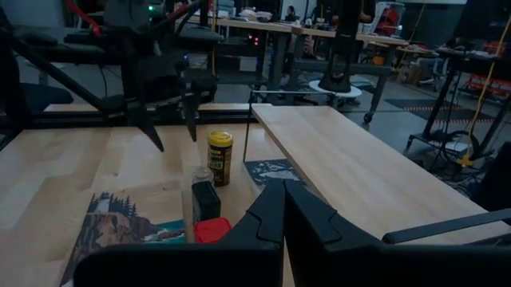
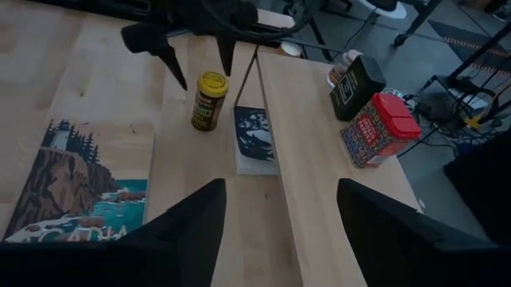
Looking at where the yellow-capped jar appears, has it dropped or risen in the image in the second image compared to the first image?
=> risen
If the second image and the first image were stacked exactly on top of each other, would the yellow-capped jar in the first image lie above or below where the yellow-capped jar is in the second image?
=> below
